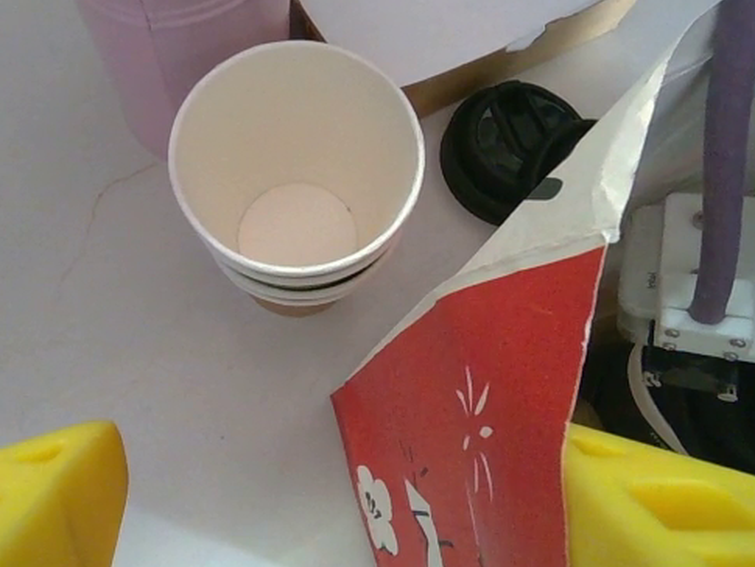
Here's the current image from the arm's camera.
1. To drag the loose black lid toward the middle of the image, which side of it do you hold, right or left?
left
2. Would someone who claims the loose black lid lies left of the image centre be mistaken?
yes
